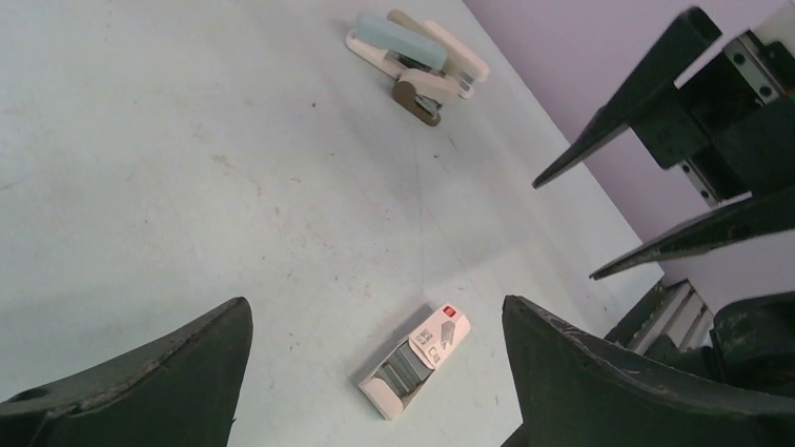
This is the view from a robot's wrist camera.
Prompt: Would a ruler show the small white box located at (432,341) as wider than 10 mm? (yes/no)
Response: yes

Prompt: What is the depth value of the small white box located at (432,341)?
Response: Roughly 311 mm from the viewpoint.

